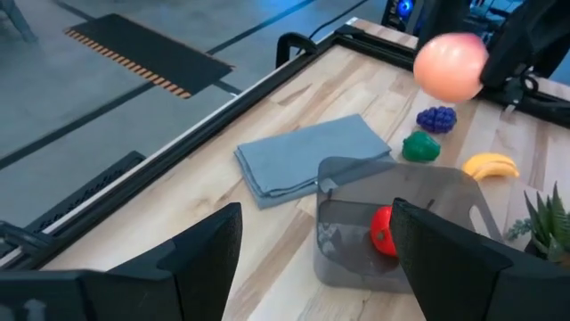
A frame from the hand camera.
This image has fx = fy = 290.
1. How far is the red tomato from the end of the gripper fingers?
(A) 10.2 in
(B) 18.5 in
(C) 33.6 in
(A) 10.2 in
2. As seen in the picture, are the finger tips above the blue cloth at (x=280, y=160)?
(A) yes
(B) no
(B) no
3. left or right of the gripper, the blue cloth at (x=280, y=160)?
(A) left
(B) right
(A) left
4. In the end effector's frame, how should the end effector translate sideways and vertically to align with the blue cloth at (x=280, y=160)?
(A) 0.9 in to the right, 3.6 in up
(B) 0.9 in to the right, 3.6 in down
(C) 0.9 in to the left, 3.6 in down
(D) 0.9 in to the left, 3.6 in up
(C) 0.9 in to the left, 3.6 in down
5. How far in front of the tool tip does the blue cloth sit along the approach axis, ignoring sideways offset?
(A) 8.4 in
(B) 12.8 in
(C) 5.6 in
(B) 12.8 in
